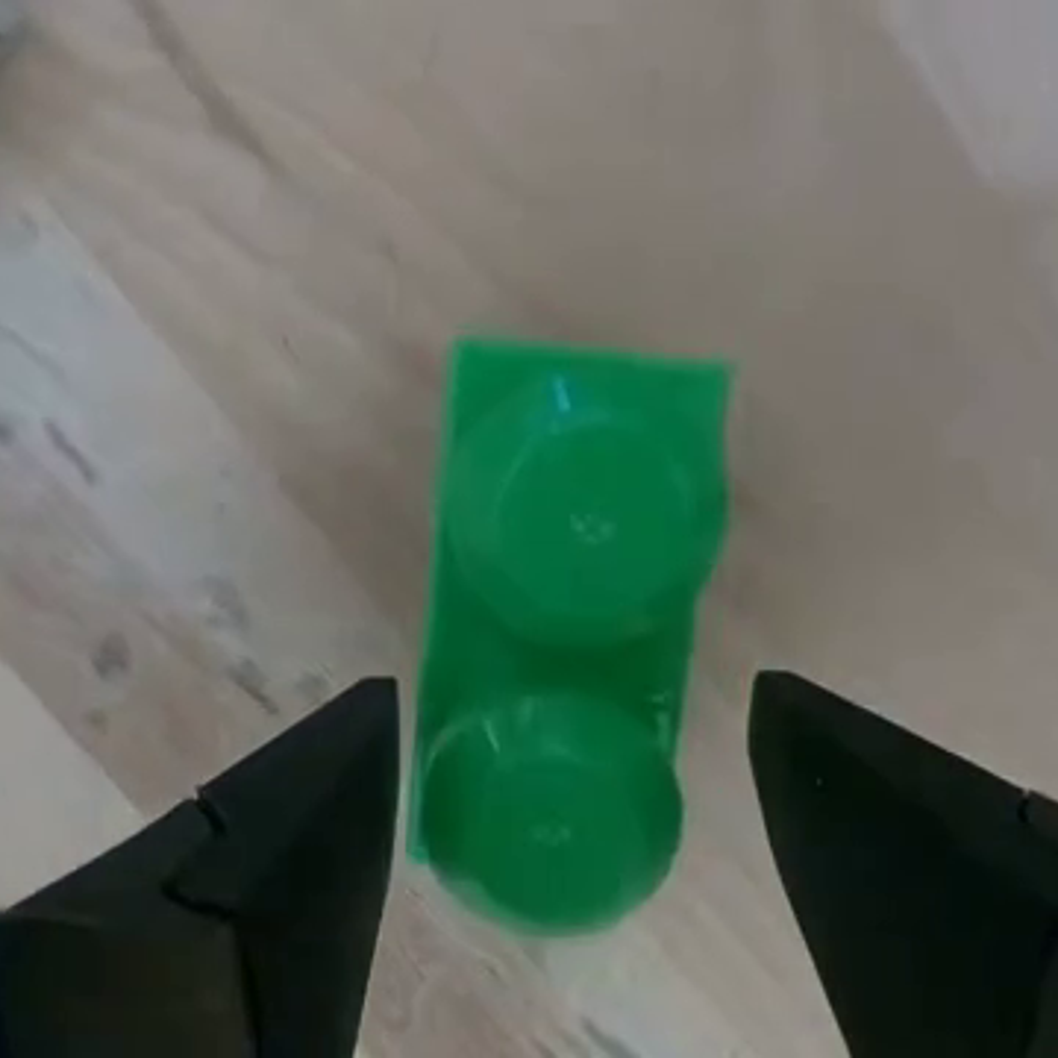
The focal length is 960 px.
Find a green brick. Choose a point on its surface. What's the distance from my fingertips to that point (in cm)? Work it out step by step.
Where the fingertips would meet: at (572, 705), depth ≈ 11.0 cm
Green brick: at (559, 624), depth ≈ 9.5 cm
Forward = object depth - fingertip depth = 9.5 - 11.0 = -1.5 cm
Right of the fingertips ≈ -0.3 cm
Down from the fingertips ≈ -1.0 cm
Straight-line distance = sqrt(forward^2 + right^2 + down^2) = sqrt((-1.5)^2 + (-0.3)^2 + (-1.0)^2) = 1.8 cm
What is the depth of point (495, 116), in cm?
11.8
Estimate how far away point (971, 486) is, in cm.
12.5
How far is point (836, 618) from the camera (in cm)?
12.8
